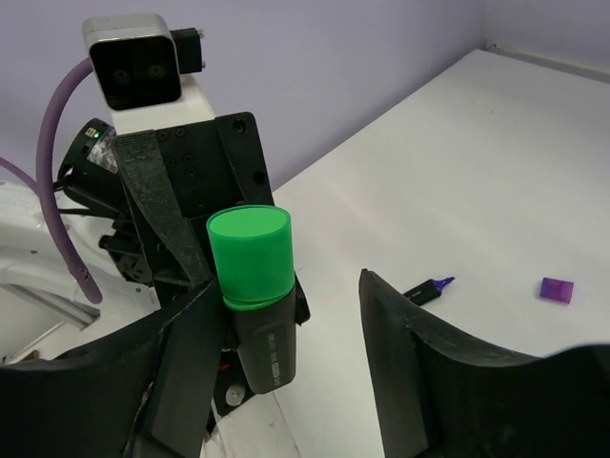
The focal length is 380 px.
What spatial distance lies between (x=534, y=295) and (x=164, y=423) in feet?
1.53

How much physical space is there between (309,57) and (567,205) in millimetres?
471

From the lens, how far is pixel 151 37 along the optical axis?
18.5cm

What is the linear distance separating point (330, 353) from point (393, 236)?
199mm

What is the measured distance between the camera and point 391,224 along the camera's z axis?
0.59m

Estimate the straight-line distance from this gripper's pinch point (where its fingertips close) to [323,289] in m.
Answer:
0.42

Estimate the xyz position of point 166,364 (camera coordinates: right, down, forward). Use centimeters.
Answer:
(-3.1, 2.9, 8.3)

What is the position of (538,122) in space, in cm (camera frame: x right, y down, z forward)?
(37.1, -17.4, 59.6)

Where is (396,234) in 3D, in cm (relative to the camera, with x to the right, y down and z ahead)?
(13.6, 0.4, 57.5)

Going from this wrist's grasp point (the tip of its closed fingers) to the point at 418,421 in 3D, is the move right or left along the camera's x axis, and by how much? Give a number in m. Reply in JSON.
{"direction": "right", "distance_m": 0.026}

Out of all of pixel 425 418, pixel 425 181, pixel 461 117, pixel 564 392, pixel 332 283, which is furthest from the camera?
pixel 461 117

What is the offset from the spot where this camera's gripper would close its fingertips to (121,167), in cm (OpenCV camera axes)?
(-8.4, -5.0, 3.1)

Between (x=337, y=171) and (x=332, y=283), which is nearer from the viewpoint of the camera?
(x=332, y=283)

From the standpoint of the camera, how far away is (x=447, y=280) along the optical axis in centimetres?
48.9

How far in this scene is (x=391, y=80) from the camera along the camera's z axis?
0.76 m

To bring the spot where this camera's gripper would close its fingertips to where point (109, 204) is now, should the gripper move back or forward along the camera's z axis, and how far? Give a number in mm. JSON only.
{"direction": "forward", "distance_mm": 135}

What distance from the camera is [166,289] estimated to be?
8.01 inches

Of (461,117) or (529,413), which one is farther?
(461,117)

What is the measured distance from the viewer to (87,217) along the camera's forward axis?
0.32 m

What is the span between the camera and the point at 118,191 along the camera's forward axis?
0.28 m

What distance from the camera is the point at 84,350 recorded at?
75mm

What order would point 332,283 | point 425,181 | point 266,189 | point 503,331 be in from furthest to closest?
point 425,181, point 332,283, point 503,331, point 266,189

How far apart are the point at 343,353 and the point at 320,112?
46.8 centimetres

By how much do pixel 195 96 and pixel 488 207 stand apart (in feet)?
1.50

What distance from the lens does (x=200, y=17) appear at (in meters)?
0.56

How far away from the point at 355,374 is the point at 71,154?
1.262ft
